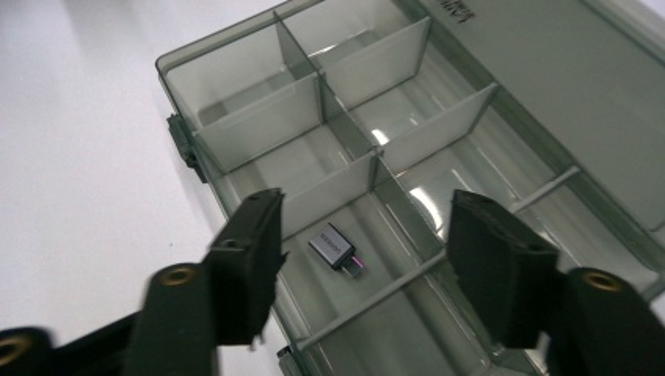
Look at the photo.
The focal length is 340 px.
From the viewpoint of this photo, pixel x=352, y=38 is 21.7 cm away.
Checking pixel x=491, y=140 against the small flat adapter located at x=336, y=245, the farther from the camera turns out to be pixel x=491, y=140.
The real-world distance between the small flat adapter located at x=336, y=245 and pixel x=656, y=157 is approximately 17.1 cm.
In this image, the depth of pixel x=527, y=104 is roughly 19.1 cm.
